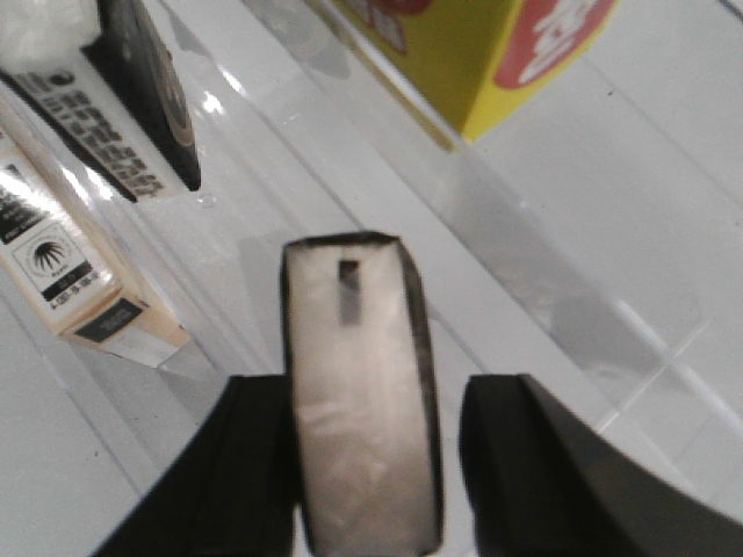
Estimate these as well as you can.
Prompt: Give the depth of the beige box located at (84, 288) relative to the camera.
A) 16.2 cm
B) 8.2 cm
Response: A

